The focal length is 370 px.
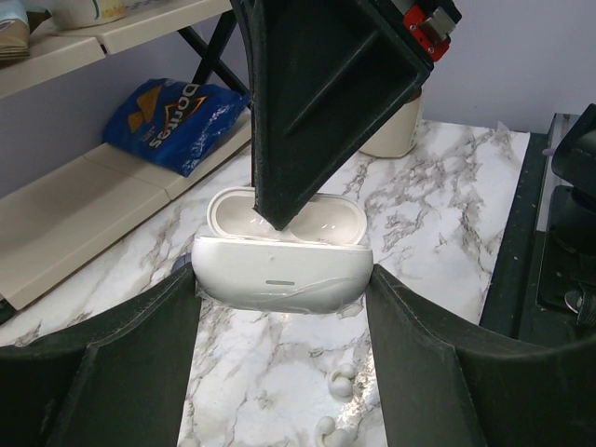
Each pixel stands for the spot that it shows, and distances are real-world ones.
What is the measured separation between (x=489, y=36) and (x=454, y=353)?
64.9 centimetres

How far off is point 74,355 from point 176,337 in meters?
0.053

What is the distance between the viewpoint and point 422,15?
122 mm

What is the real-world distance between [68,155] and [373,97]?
2.247 feet

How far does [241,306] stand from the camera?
5.29 inches

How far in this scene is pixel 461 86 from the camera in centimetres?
62.8

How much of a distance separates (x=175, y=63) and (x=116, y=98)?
16.2cm

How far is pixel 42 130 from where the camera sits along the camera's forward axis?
611mm

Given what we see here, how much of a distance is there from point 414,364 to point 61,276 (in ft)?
1.570

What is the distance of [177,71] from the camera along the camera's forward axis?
800mm

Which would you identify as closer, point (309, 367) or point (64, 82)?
point (309, 367)

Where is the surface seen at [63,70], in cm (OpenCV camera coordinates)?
(-24.9, -16.6, 37.9)

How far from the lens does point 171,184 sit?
54.1 cm

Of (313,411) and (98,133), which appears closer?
(313,411)

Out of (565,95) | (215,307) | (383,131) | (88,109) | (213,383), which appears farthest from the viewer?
(88,109)

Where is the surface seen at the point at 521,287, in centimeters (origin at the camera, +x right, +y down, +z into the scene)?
(22.3, 6.0, 36.6)

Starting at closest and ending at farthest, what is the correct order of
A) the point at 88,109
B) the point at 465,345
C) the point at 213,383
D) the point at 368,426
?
the point at 465,345 → the point at 368,426 → the point at 213,383 → the point at 88,109

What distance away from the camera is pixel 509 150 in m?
0.546

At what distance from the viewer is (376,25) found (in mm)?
120

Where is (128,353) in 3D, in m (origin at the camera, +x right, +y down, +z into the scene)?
(-0.038, 0.027, 0.079)

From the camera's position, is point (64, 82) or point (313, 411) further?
point (64, 82)

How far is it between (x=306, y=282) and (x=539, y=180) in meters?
0.487

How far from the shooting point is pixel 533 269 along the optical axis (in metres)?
0.377
